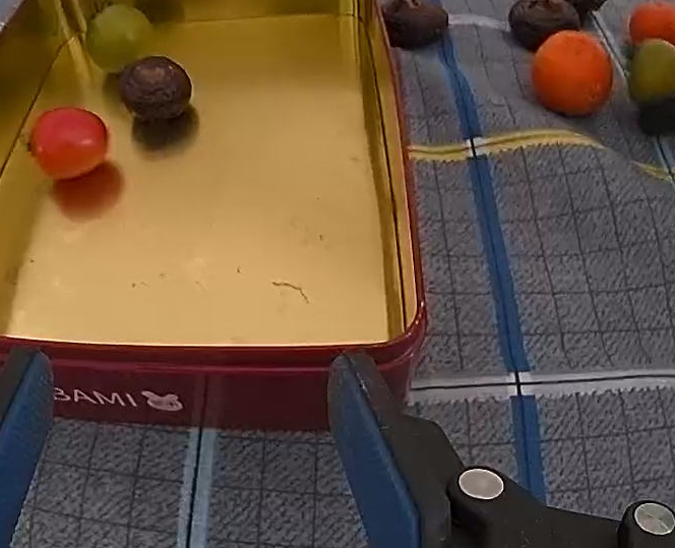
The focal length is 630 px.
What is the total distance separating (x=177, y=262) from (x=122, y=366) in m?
0.080

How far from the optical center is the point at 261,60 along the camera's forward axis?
0.308 m

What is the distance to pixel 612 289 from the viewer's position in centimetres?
22.8

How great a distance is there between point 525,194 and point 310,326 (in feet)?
0.350

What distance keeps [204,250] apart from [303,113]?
0.088m

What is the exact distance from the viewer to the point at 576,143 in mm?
254

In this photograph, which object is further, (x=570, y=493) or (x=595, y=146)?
(x=595, y=146)

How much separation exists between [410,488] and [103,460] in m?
0.142

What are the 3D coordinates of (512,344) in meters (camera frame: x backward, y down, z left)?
(-0.214, 0.025, -0.062)

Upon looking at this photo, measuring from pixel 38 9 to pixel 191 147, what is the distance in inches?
4.78

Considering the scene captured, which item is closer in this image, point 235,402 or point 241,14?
point 235,402

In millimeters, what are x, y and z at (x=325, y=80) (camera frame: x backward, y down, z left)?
(-297, -94, 4)

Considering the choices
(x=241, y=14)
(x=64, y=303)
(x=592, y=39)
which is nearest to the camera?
(x=64, y=303)

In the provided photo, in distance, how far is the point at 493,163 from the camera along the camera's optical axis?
0.262m

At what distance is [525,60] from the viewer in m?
0.310

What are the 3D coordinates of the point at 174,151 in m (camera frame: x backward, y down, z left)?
(-0.269, -0.054, 0.072)

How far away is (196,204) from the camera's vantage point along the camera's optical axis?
0.251 m

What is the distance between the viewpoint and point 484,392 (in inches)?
8.00

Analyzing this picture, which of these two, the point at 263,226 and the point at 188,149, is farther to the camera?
the point at 188,149

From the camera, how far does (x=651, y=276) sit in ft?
0.750

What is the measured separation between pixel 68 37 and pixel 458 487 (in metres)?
0.333

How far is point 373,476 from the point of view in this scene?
8.6 cm

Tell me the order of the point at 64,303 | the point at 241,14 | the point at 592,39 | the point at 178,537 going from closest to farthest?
the point at 178,537 → the point at 64,303 → the point at 592,39 → the point at 241,14
